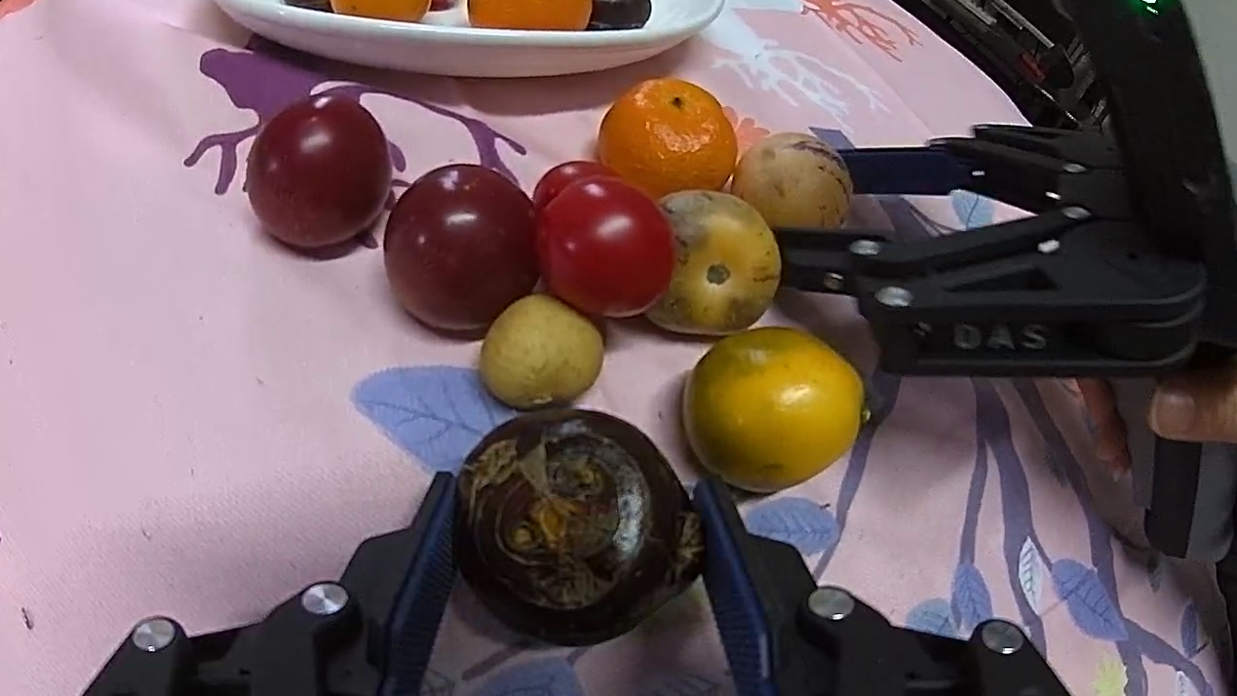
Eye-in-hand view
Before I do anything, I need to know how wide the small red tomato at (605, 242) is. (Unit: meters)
About 0.030 meters.

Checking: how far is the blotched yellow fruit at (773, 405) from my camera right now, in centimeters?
About 11.8 centimeters.

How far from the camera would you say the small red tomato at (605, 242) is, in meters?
About 0.123 meters.

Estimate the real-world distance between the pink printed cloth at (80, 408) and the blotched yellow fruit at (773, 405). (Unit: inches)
About 6.4 inches.

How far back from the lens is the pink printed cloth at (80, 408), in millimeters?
About 108 millimeters.

